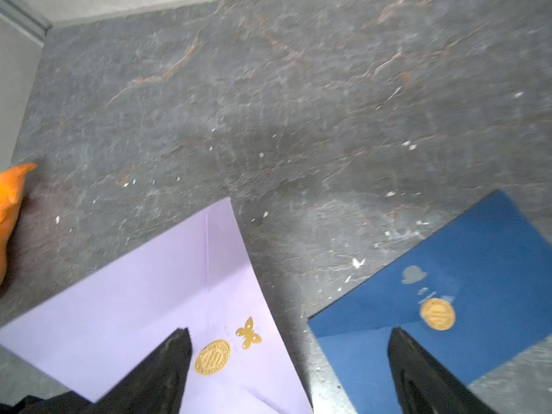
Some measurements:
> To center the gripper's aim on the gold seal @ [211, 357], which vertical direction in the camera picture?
down
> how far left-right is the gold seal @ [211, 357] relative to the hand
5.9 centimeters to the left
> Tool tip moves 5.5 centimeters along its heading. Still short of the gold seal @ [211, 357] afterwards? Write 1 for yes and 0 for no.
0
